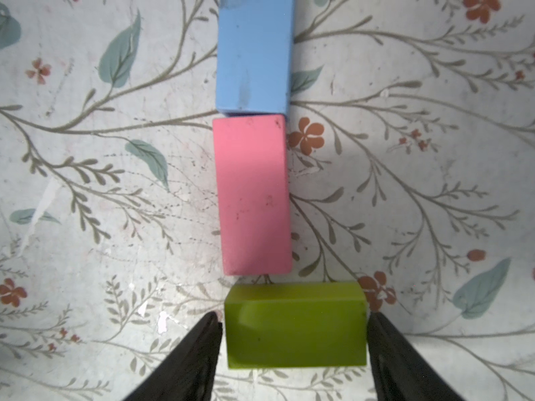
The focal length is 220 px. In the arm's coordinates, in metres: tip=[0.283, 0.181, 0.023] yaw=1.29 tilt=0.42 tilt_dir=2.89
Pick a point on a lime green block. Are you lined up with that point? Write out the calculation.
Lime green block: pixel (295, 326)
Going straight down, the gripper lands at: (297, 324)
Offset right in the image ≈ 0.000 m
Offset up in the image ≈ 0.001 m
Image right, in the arm's axes = (cos(yaw), sin(yaw)) = (cos(1.29), sin(1.29)) = (0.277, 0.961)
Image up, in the arm's axes = (-sin(yaw), cos(yaw)) = (-0.961, 0.277)
Move = offset right * image right + offset up * image up = 0.000 * (0.277, 0.961) + 0.001 * (-0.961, 0.277) = (-0.001, 0.000) m
Target = tip + move = (0.283, 0.181) + (-0.001, 0.000) = (0.282, 0.181) m
Length of the move = sqrt((-0.001)^2 + 0.000^2) = 0.001 m
Lined up (within 0.02 m)? 0.001 < 0.02, so yes
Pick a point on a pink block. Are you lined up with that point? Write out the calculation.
Pink block: pixel (251, 194)
Going straight down, the gripper lands at: (297, 324)
Offset right in the image ≈ -0.018 m
Offset up in the image ≈ 0.051 m
Image right, in the arm's axes = (cos(yaw), sin(yaw)) = (cos(1.29), sin(1.29)) = (0.277, 0.961)
Image up, in the arm's axes = (-sin(yaw), cos(yaw)) = (-0.961, 0.277)
Move = offset right * image right + offset up * image up = -0.018 * (0.277, 0.961) + 0.051 * (-0.961, 0.277) = (-0.054, -0.003) m
Target = tip + move = (0.283, 0.181) + (-0.054, -0.003) = (0.229, 0.178) m
Length of the move = sqrt((-0.054)^2 + (-0.003)^2) = 0.054 m
Lined up (within 0.02 m)? 0.054 >= 0.02, so no
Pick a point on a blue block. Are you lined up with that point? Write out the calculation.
Blue block: pixel (253, 55)
Going straight down, the gripper lands at: (297, 324)
Offset right in the image ≈ -0.017 m
Offset up in the image ≈ 0.101 m
Image right, in the arm's axes = (cos(yaw), sin(yaw)) = (cos(1.29), sin(1.29)) = (0.277, 0.961)
Image up, in the arm's axes = (-sin(yaw), cos(yaw)) = (-0.961, 0.277)
Move = offset right * image right + offset up * image up = -0.017 * (0.277, 0.961) + 0.101 * (-0.961, 0.277) = (-0.102, 0.012) m
Target = tip + move = (0.283, 0.181) + (-0.102, 0.012) = (0.181, 0.193) m
Length of the move = sqrt((-0.102)^2 + 0.012^2) = 0.103 m
Lined up (within 0.02 m)? 0.103 >= 0.02, so no
